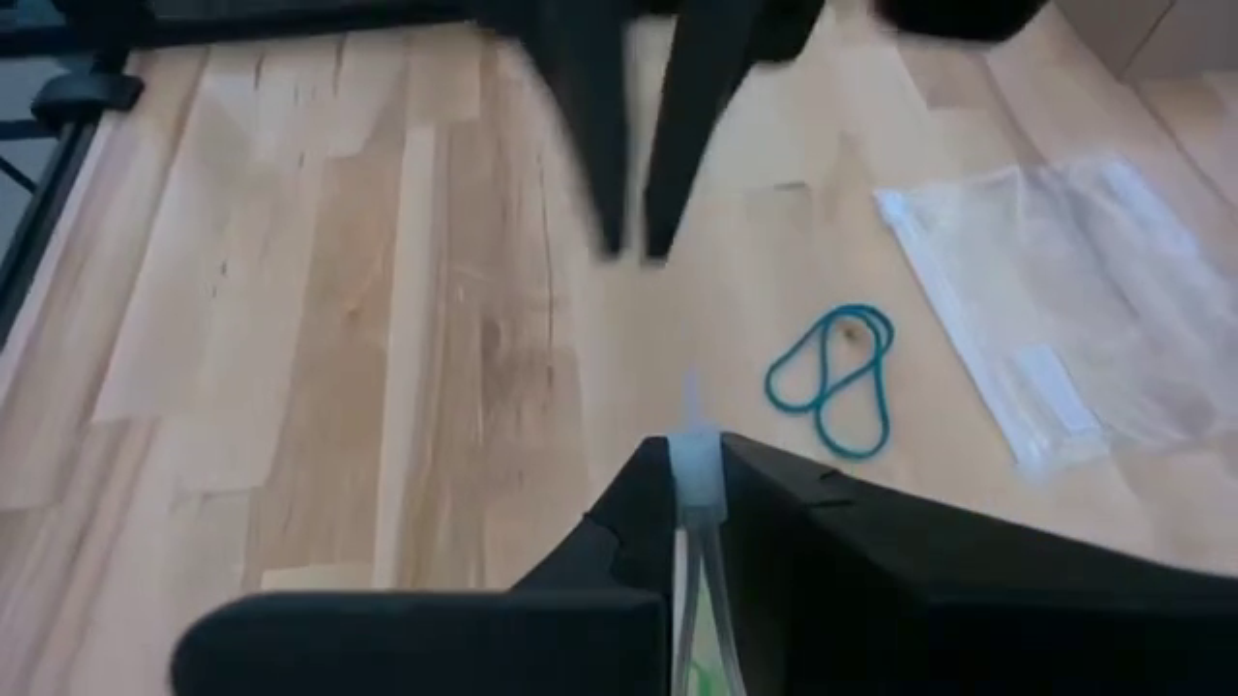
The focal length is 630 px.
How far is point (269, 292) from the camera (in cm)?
31.2
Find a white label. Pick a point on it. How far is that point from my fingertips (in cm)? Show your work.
Where the fingertips would meet: at (682, 457), depth ≈ 10.9 cm
White label: at (1037, 360), depth ≈ 28.7 cm
Ahead = object depth - fingertip depth = 28.7 - 10.9 = 17.8 cm
Right of the fingertips ≈ 18.1 cm
Down from the fingertips ≈ -1.4 cm
Distance = sqrt(ahead^2 + right^2 + down^2) = sqrt(17.8^2 + 18.1^2 + (-1.4)^2) = 25.4 cm
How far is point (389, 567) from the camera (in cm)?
24.6
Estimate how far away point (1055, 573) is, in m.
0.049
